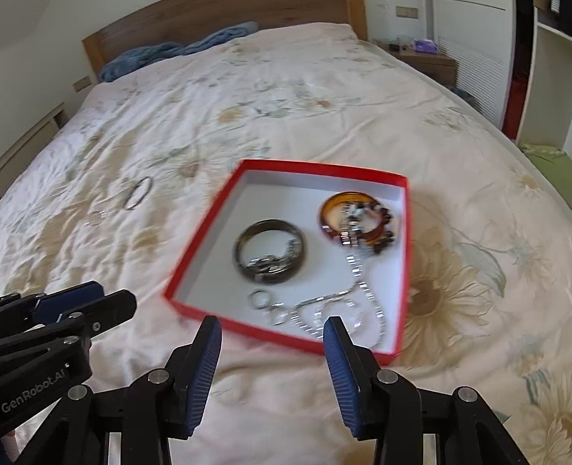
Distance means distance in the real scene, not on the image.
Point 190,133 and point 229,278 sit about 15 inches from each other.
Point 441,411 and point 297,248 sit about 9 inches from each other.
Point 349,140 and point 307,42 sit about 40 inches from each other.
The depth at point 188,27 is 53 inches.
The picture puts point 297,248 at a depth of 11 inches.
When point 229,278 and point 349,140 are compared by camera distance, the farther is point 349,140.
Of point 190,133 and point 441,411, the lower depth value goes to point 441,411.
